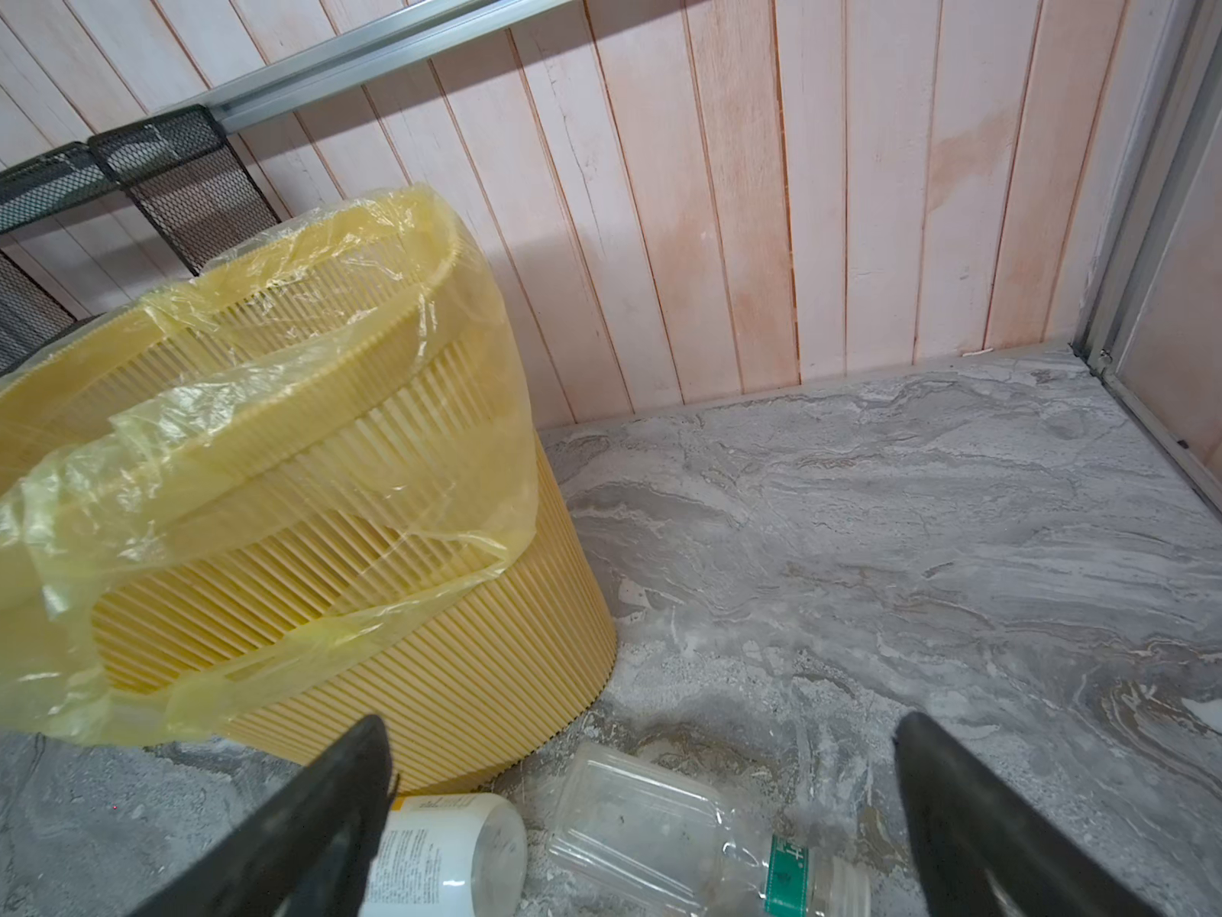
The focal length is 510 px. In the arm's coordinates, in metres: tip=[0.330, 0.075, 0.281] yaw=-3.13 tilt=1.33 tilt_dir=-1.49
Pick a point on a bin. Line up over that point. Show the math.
Bin: at (387, 634)
Where the gripper would land: below the picture
Error right in the picture ~ -0.142 m
Error up in the picture ~ 0.085 m
Picture right, in the arm's axes = (cos(yaw), sin(yaw)) = (cos(-3.13), sin(-3.13)) = (-1.000, -0.012)
Picture up, in the arm's axes = (-sin(yaw), cos(yaw)) = (0.012, -1.000)
Move = error right * picture right + error up * picture up = -0.142 * (-1.000, -0.012) + 0.085 * (0.012, -1.000) = (0.143, -0.083) m
New position = tip + move = (0.330, 0.075) + (0.143, -0.083) = (0.473, -0.008) m
Distance to move = sqrt(0.143**2 + (-0.083)**2) = 0.165 m
Lined up before the move (within 0.02 m)? 0.165 >= 0.02, so no
